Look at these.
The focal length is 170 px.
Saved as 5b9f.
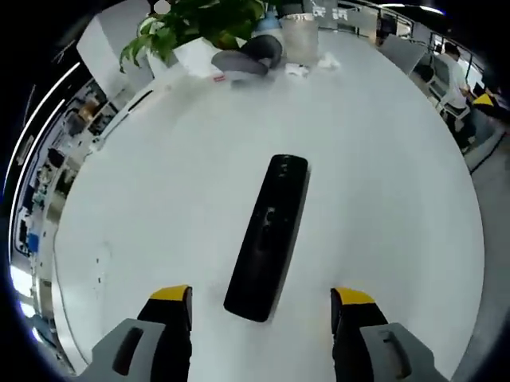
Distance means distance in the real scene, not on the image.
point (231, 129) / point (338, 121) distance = 0.146 meters
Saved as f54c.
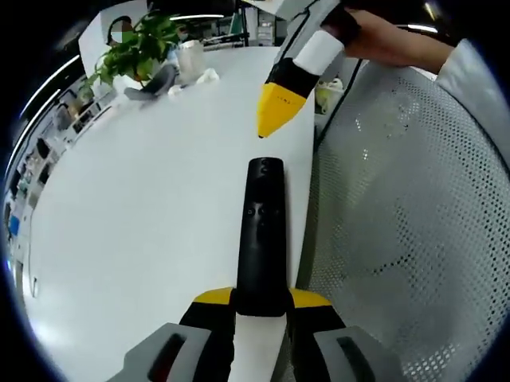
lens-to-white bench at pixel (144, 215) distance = 0.158 meters
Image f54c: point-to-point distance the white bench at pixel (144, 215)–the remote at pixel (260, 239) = 0.143 meters
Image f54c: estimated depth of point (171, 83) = 0.350 meters
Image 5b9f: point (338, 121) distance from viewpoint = 0.189 meters
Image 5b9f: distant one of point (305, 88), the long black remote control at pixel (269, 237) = point (305, 88)
